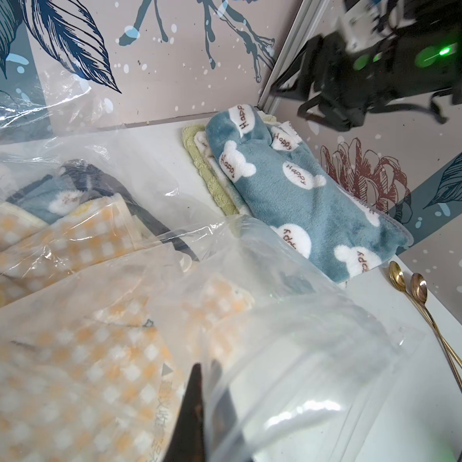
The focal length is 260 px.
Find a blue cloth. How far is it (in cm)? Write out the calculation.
Pixel: (342, 235)
Endpoints: (213, 117), (377, 265)
Size in the image = √((377 − 213)² + (265 − 117)²) = 221 px
Actual size ≈ 32.8 cm
Depth = focal length × actual size / size in the image = 260 × 32.8 / 221 = 38.6 cm
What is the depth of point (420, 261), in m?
0.584
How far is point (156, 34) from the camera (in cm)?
48.1
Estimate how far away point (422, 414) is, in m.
0.369
